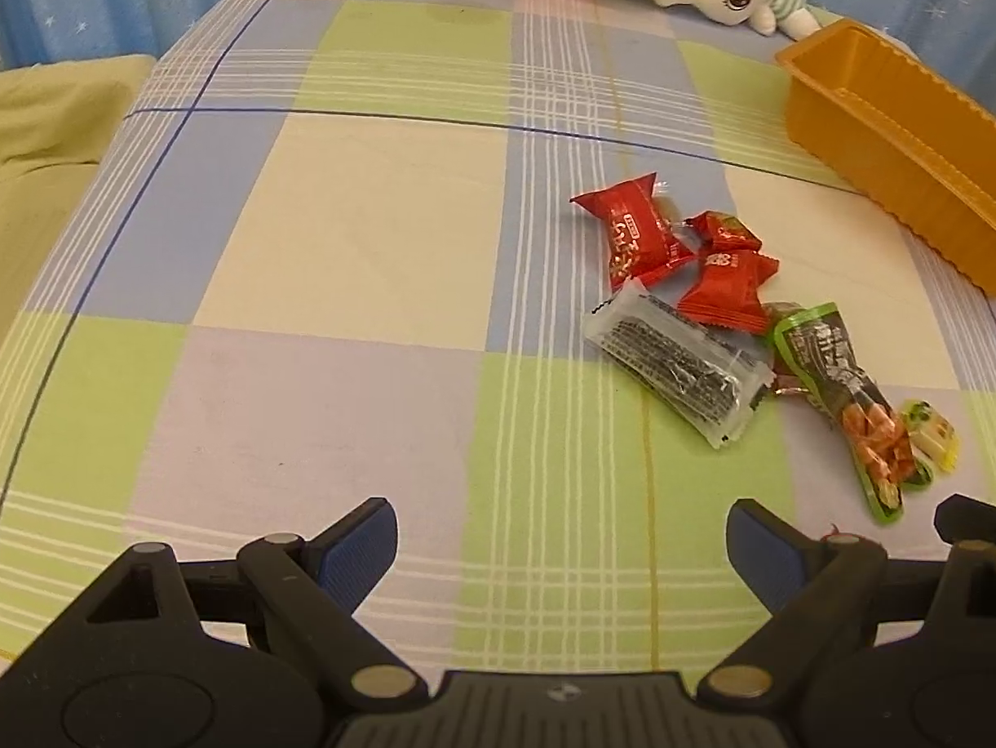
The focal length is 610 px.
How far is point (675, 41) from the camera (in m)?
0.49
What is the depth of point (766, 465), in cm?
27.7
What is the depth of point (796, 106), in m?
0.41
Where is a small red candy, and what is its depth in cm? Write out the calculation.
Position in the image: (648, 253)
Edge pixels: (613, 185), (657, 281)
Span in the image = √((657 − 613)² + (281 − 185)²) = 106 px
True span ≈ 5.6 cm
Depth = focal length × true span / span in the image = 610 × 5.6 / 106 = 32.2 cm
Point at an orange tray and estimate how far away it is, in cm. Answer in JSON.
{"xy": [988, 231], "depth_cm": 34.4}
